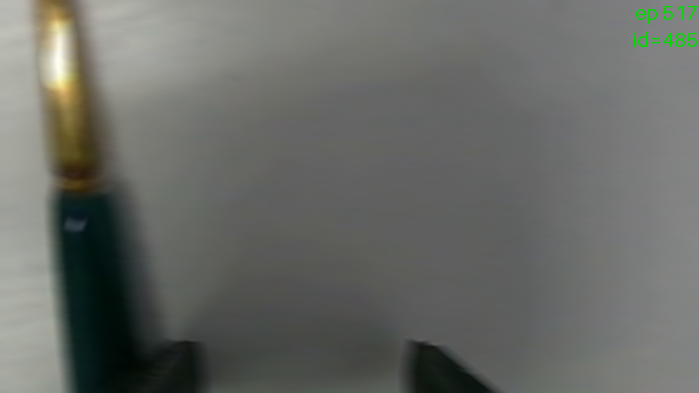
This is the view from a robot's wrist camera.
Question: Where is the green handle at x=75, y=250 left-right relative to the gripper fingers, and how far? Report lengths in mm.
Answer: left 42

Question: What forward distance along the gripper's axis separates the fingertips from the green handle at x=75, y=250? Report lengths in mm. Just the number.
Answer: 8

